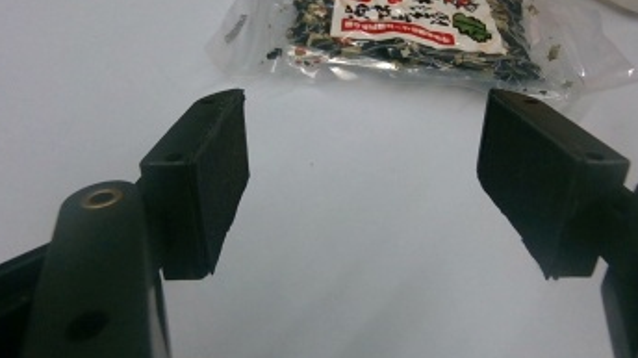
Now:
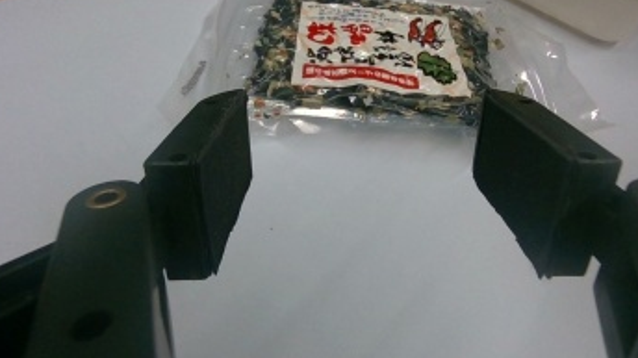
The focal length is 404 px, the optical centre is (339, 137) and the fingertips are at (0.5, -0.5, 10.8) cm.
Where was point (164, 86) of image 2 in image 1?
[209, 32]
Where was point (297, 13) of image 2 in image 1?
out of view
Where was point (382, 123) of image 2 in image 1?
[419, 74]
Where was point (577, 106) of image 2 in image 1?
[613, 66]
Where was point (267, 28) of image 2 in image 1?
out of view
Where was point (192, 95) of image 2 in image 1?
[235, 44]
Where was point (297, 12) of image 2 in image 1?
out of view
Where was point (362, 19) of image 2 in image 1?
out of view
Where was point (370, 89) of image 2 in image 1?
[406, 43]
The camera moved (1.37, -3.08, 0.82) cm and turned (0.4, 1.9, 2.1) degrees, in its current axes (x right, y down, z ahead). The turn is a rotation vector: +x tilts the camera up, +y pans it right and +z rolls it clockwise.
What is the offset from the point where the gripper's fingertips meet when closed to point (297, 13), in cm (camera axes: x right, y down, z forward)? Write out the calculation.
Same point in image 1: out of view, so can't triangulate
Estimated depth ~ 30.9 cm
Right of the camera = (x - centre x) * depth / focal length = (297 - 339) * 30.9 / 404 = -3.2 cm
Down from the camera = (y - centre y) * depth / focal length = (13 - 137) * 30.9 / 404 = -9.5 cm
From the fingertips = (right, down, depth) - fingertips = (-3.2, -9.5, 30.9) - (0.5, -0.5, 10.8) = (-3.7, -9.0, 20.1) cm
Between the fingers? no
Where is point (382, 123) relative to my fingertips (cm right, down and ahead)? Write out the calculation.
Same point in image 1: (419, 74)
Lens distortion: small
Corrected for the turn = (419, 74) rotated by (-0.4, -1.9, -2.1) degrees = (403, 75)
Disparity in y = 75 - 123 = -48 px
Pixels from centre = 75 - 137 = -62 px
Depth = (focal length * move down - pixels from centre * move ahead) / disparity = (404 * (-3.08) - (-62) * 0.82) / (-48) = (-1244.32 - (-50.84)) / (-48) = -1193.48 / (-48) = 24.9 cm
Right of the camera = (x - centre x) * depth / focal length = (382 - 339) * 24.9 / 404 = 2.7 cm
Down from the camera = (y - centre y) * depth / focal length = (123 - 137) * 24.9 / 404 = -0.9 cm
From the fingertips = (right, down, depth) - fingertips = (2.7, -0.9, 24.9) - (0.5, -0.5, 10.8) = (2.2, -0.4, 14.1) cm
Between the fingers? no
